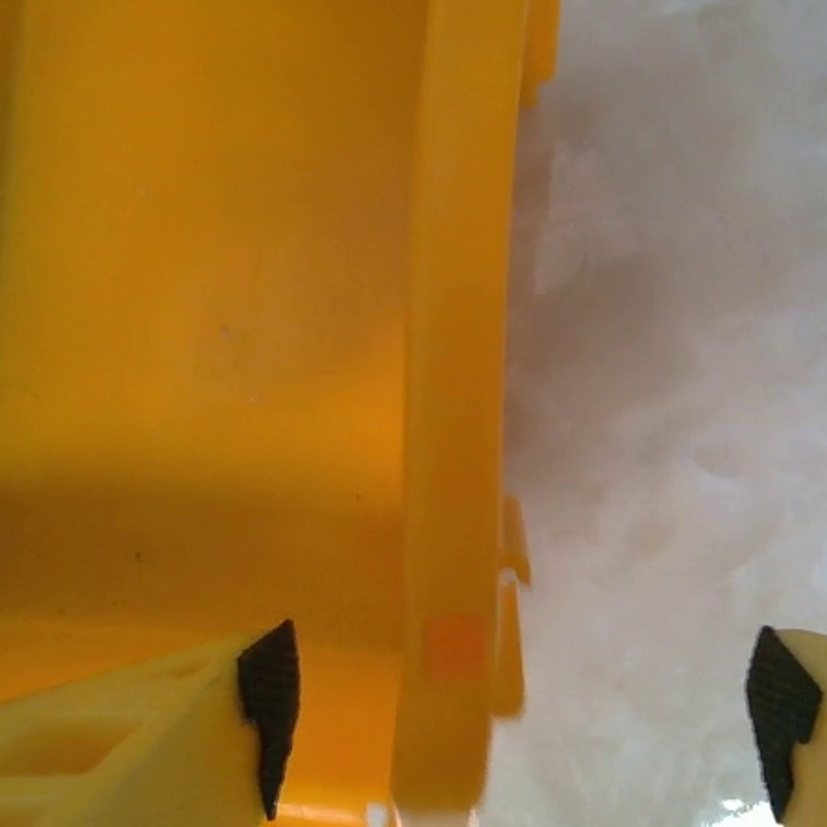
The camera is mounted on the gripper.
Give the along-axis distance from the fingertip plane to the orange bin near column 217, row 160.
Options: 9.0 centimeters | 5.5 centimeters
9.0 centimeters
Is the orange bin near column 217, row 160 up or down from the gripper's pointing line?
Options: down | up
up
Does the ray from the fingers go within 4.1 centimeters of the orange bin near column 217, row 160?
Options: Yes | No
No
